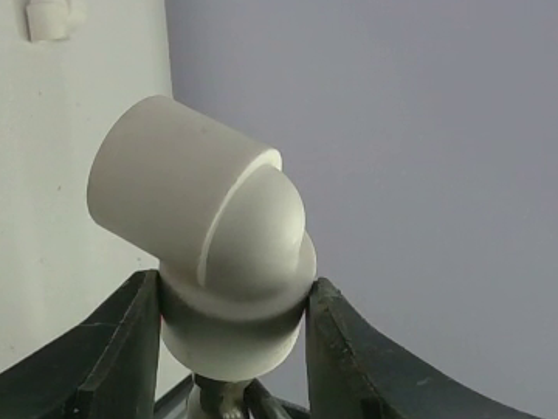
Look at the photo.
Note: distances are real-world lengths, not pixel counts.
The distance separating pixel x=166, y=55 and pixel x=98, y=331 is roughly 76.7 centimetres.
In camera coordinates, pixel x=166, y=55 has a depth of 82.2 centimetres.
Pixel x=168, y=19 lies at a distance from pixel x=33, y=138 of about 43.7 centimetres.
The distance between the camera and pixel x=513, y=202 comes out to 78.4 centimetres.
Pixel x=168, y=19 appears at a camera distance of 88.5 centimetres.
